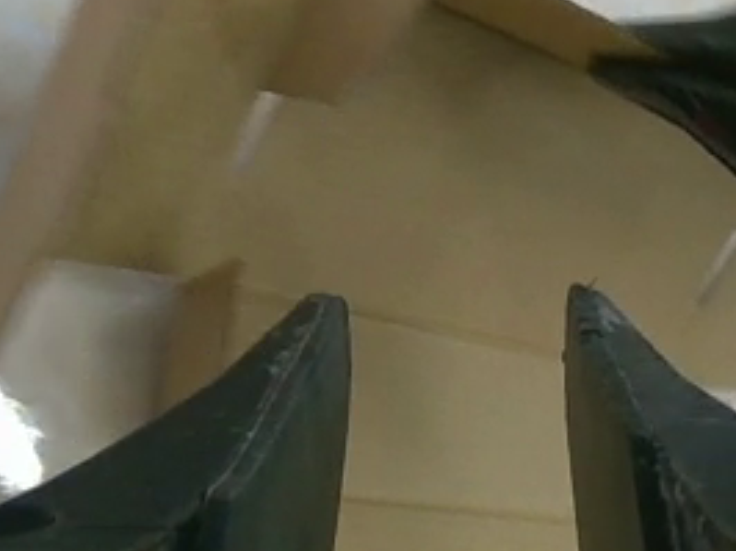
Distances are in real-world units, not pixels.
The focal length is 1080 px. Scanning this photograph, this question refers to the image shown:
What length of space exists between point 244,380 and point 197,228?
0.553 ft

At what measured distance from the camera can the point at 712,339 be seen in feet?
1.240

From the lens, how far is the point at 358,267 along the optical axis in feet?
1.001

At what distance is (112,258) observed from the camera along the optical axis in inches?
10.58

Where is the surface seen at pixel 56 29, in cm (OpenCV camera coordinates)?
(-8.3, -6.6, 29.1)

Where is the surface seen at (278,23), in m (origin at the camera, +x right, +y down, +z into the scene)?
(-0.020, -0.057, 0.242)

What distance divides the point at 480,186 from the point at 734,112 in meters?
0.093

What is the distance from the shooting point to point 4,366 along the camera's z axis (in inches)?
10.04

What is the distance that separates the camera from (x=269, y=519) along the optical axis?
92 mm

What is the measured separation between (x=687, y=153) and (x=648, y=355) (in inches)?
8.32

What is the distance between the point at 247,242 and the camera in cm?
28.5

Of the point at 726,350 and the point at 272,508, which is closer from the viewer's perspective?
the point at 272,508

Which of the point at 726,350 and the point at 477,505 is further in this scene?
the point at 726,350

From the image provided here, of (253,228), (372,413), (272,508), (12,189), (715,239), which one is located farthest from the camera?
(715,239)

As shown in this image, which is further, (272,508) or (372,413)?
(372,413)

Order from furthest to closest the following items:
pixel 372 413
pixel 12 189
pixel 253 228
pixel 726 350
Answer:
1. pixel 726 350
2. pixel 372 413
3. pixel 253 228
4. pixel 12 189

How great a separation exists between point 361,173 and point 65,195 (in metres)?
0.078

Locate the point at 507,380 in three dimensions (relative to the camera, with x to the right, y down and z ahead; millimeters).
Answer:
(44, 33, 344)

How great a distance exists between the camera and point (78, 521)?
0.075 metres

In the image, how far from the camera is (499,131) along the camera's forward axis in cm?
28.8

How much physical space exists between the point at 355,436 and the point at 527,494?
0.210 ft

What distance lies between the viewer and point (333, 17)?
234mm

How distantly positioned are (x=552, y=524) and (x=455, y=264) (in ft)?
0.288
